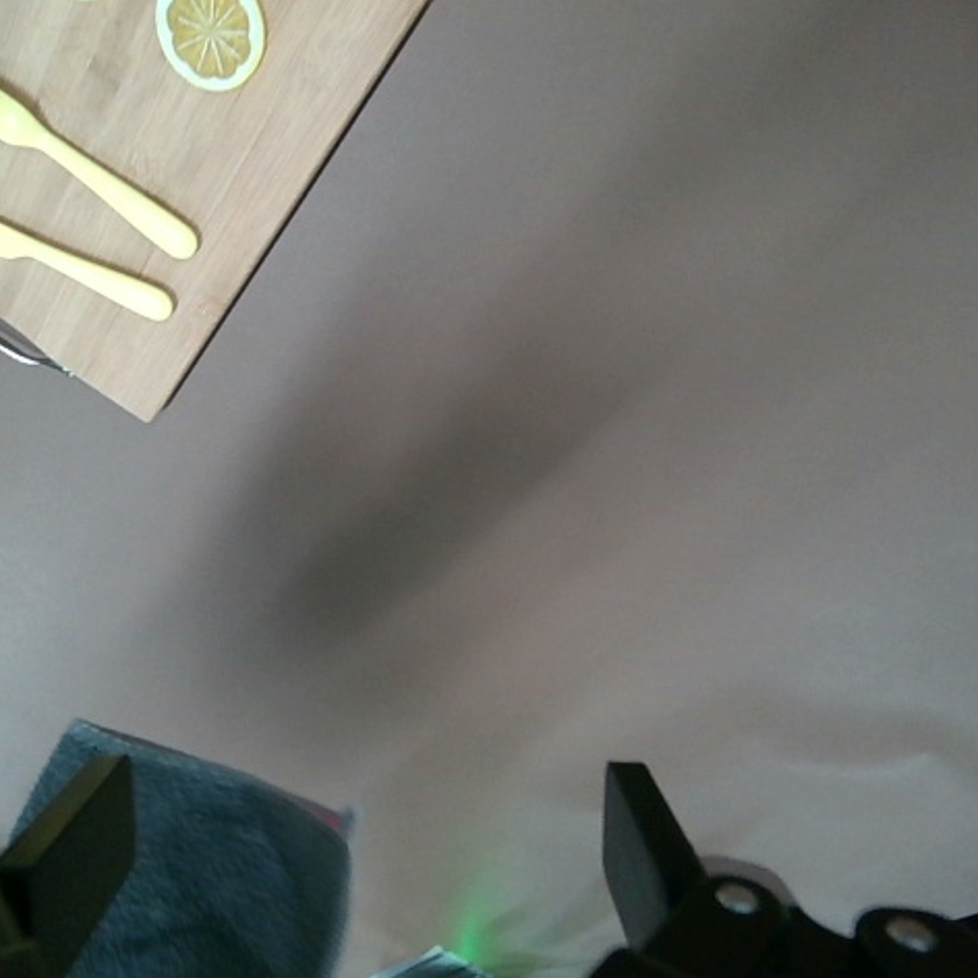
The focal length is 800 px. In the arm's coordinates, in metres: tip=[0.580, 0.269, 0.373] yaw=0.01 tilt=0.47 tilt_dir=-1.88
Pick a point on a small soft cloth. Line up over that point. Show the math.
Small soft cloth: pixel (237, 889)
Spot straight below the gripper: (501, 254)
Error right in the image ≈ -0.042 m
Error up in the image ≈ -0.068 m
Image right, in the arm's axes = (cos(yaw), sin(yaw)) = (cos(0.01), sin(0.01)) = (1.000, 0.010)
Image up, in the arm's axes = (-sin(yaw), cos(yaw)) = (-0.010, 1.000)
Move = error right * image right + error up * image up = -0.042 * (1.000, 0.010) + (-0.068) * (-0.010, 1.000) = (-0.041, -0.068) m
Target = tip + move = (0.580, 0.269) + (-0.041, -0.068) = (0.539, 0.201) m
Distance to move = sqrt((-0.041)^2 + (-0.068)^2) = 0.079 m
Lined up before moving (within 0.02 m)? 0.079 >= 0.02, so no
